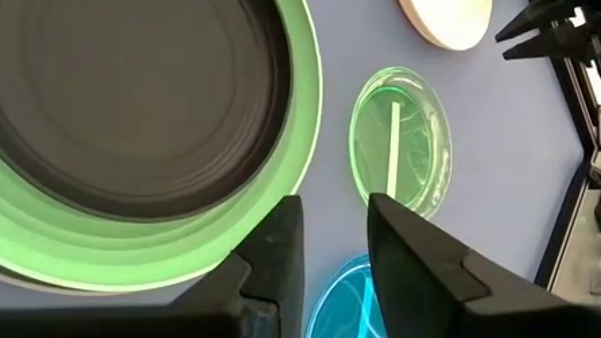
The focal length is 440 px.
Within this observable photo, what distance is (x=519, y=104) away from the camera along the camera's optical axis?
2.028 ft

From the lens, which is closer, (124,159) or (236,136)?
(124,159)

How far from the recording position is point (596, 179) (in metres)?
0.75

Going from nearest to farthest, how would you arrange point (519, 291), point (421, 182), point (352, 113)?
point (519, 291) < point (352, 113) < point (421, 182)

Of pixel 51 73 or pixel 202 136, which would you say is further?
pixel 202 136

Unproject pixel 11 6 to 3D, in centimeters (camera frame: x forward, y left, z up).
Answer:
(20.7, 14.2, 8.0)

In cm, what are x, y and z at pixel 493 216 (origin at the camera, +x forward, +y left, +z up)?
(55.6, -24.2, -5.9)

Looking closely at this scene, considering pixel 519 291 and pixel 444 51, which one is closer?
pixel 519 291

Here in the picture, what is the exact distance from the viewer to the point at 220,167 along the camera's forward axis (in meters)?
0.28

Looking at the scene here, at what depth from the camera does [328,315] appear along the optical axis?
370 millimetres

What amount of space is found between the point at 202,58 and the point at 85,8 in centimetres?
7.4

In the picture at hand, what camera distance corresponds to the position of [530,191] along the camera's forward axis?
24.73 inches

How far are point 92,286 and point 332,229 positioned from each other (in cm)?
20.3

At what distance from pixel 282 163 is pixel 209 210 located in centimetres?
6.1

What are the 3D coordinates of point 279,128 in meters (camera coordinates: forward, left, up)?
(0.301, 0.015, 0.028)

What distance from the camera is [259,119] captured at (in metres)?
0.30

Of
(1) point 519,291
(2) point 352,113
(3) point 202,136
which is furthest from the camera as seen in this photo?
(2) point 352,113

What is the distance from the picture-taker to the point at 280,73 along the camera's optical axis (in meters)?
0.31

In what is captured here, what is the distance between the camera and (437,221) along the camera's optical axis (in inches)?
18.82

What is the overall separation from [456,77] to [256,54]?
0.990ft

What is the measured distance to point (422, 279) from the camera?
0.238 ft

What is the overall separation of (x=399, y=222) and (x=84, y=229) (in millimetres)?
196

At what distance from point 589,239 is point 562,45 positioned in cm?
327.9
